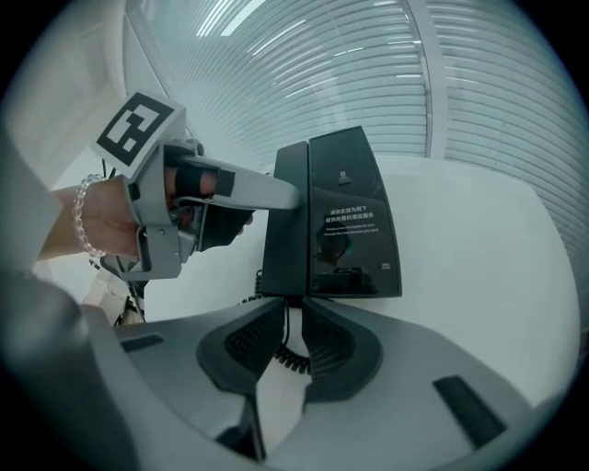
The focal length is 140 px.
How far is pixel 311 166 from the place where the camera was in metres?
0.15

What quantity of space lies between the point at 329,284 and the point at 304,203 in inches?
3.10

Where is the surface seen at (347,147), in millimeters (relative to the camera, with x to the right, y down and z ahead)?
(57, -94, 134)

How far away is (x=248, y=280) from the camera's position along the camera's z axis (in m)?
0.23

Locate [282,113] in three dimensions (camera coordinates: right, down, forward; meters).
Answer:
(-0.038, -0.366, 0.347)

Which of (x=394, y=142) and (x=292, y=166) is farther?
(x=394, y=142)

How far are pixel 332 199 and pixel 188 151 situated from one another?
0.12 m

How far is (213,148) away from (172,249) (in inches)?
32.87

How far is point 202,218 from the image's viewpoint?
12.8 centimetres

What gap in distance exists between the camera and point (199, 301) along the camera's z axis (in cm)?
26.3

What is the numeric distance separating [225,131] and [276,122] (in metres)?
0.31

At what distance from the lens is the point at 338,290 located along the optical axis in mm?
98

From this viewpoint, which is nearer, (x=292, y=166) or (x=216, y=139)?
(x=292, y=166)

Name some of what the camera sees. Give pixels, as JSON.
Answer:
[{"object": "coiled cord", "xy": [291, 359]}]

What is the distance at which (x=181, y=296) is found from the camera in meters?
0.30

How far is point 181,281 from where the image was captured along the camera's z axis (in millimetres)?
339

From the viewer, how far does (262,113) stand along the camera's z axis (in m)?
0.37

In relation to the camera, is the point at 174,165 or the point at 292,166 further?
the point at 292,166
